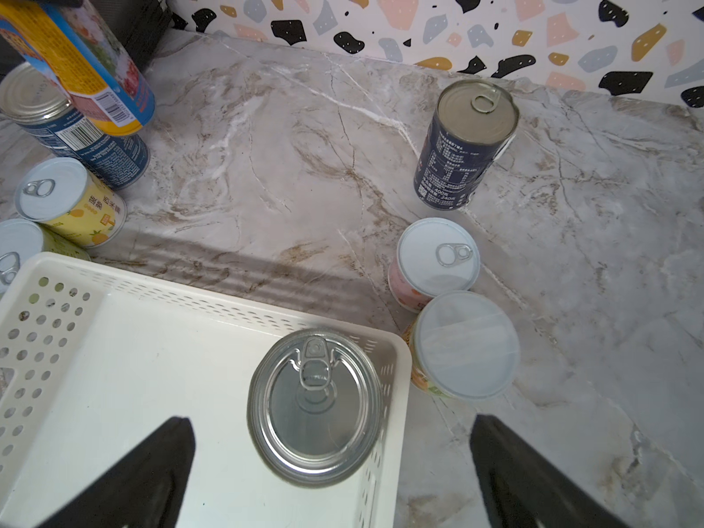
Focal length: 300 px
If you stretched a string from the surface at x=327, y=454 straight to the surface at x=34, y=290, how long would it be? In centimeters, please. Leave out the unit.
28.3
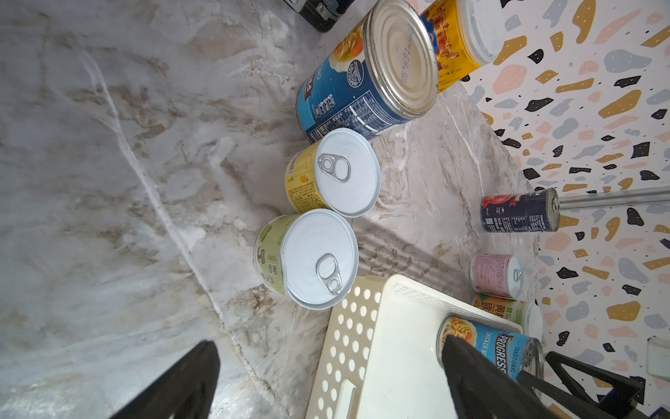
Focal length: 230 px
If you stretched a string from the surface at x=485, y=381 straight to the surface at x=469, y=127, how long would it be? In centimeters, please. Leave out the unit.
51.7
